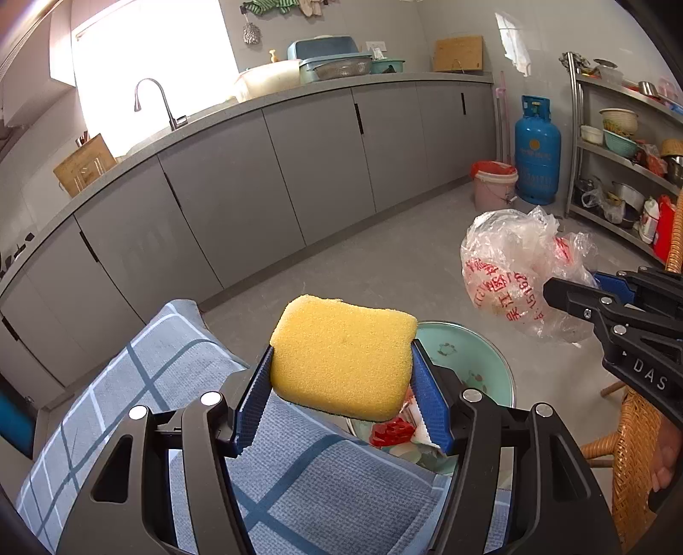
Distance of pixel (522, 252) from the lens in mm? 125
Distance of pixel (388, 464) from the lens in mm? 169
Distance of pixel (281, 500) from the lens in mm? 139
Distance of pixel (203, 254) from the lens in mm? 980
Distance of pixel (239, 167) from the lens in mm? 892
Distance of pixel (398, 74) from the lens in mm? 960
